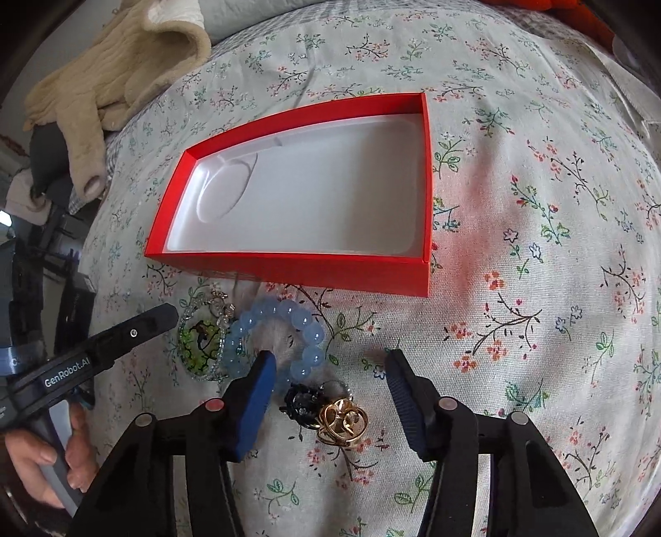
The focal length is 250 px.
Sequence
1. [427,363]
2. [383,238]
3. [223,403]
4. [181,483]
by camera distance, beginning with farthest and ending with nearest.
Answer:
[181,483] → [427,363] → [383,238] → [223,403]

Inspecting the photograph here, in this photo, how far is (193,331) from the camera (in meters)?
0.180

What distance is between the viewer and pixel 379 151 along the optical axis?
0.108 m

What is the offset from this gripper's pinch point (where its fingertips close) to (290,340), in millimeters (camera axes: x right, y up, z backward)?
(-25, 7, -16)

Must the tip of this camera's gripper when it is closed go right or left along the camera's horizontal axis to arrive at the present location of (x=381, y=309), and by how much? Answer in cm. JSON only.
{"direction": "right", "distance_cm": 2.6}

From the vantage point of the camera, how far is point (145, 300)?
205 millimetres

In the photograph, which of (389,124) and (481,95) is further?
(481,95)

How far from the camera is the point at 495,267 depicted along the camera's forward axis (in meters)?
0.117

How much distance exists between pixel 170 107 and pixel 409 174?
0.491 meters

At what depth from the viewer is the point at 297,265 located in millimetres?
105

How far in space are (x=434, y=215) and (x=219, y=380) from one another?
0.183 m

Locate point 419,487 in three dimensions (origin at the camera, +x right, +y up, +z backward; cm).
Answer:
(4.7, -10.4, -9.9)

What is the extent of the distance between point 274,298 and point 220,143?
0.392 feet

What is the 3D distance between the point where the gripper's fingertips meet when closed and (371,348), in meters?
0.021

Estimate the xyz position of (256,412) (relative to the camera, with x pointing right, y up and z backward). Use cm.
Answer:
(-2.8, -4.6, -8.5)

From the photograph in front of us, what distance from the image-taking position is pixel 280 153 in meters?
0.138

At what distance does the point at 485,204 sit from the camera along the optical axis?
0.127 meters

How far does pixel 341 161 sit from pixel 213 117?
1.011 ft

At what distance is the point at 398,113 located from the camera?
0.349ft

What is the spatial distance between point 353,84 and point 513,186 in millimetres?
182

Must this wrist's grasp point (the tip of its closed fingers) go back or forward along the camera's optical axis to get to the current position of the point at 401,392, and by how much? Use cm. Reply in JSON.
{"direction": "back", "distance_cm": 3.7}

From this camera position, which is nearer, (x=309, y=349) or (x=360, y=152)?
(x=360, y=152)

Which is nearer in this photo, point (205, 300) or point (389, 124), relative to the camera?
point (389, 124)

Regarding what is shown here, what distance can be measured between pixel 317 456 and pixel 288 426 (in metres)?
0.025

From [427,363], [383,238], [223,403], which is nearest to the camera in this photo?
[223,403]

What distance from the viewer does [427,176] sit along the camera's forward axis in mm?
83

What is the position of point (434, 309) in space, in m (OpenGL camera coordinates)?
(0.053, -0.010, -0.124)
